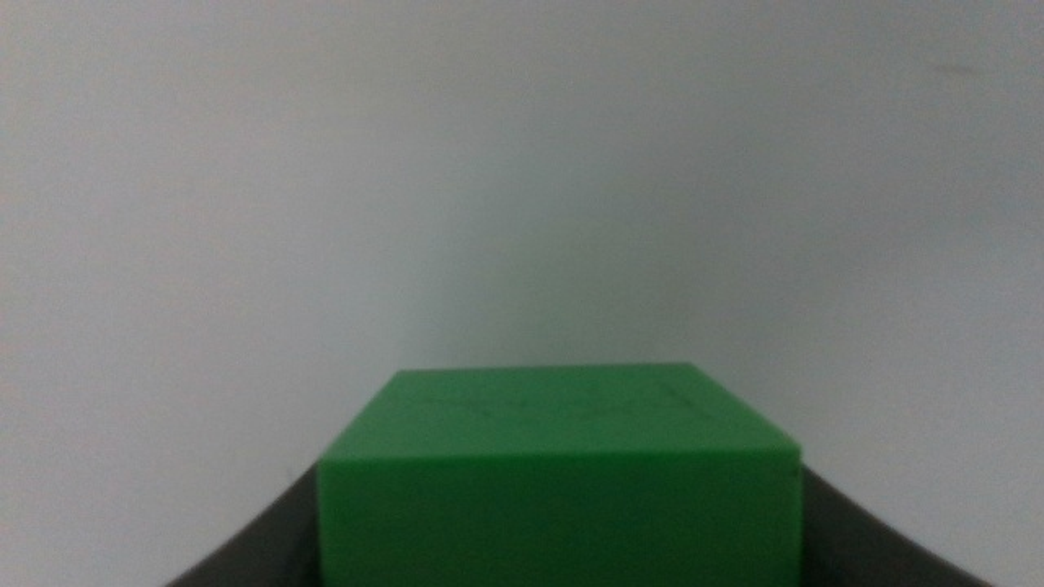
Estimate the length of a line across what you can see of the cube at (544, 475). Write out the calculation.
Physical span ≈ 5.7 cm
Endpoints: (318, 475), (801, 475)
Span in the image = 801 − 318 = 483 px
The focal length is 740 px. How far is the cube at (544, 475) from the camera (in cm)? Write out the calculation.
Depth = focal length × physical span ÷ span in the image = 740 × 5.7 ÷ 483 = 8.7 cm
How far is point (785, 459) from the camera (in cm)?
9.0
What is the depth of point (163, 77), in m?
0.14
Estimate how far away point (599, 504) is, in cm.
8.6
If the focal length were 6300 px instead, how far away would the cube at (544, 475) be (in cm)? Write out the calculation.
Depth = focal length × physical span ÷ span in the image = 6300 × 5.7 ÷ 483 = 74.3 cm
